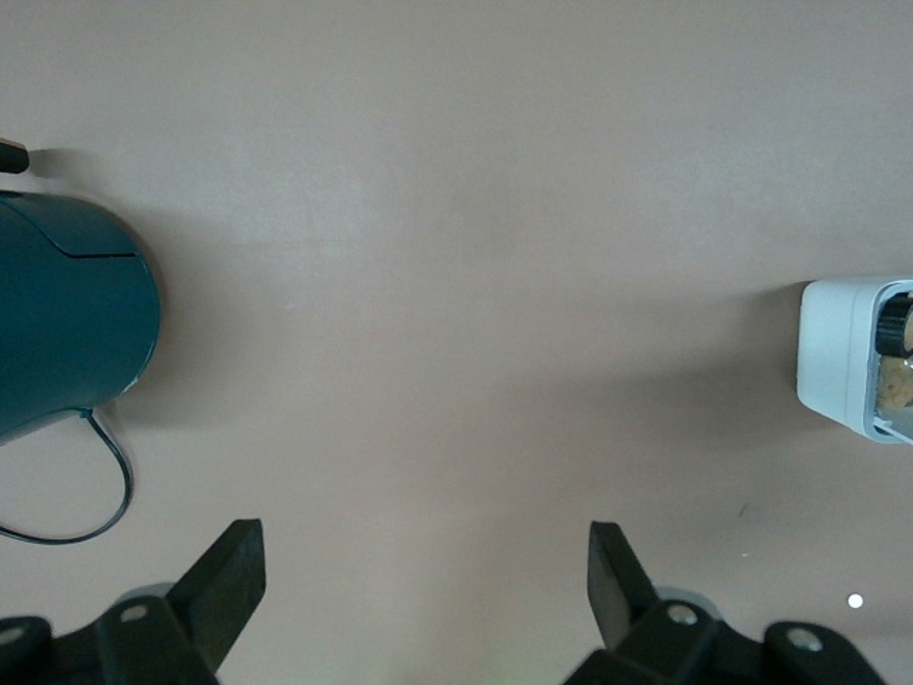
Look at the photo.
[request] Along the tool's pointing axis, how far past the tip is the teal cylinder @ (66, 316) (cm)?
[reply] 29.0 cm
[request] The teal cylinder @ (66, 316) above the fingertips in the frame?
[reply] yes
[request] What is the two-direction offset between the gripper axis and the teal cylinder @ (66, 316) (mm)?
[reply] 313 mm left and 64 mm up
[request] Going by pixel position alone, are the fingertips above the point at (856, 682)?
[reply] yes
